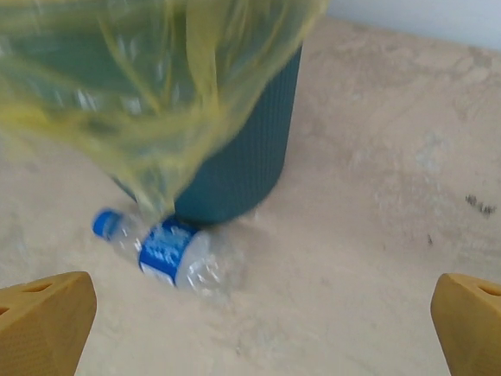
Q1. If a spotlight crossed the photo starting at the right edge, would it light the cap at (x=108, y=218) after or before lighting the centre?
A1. after

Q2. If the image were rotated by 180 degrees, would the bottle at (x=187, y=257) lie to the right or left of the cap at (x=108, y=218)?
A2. left

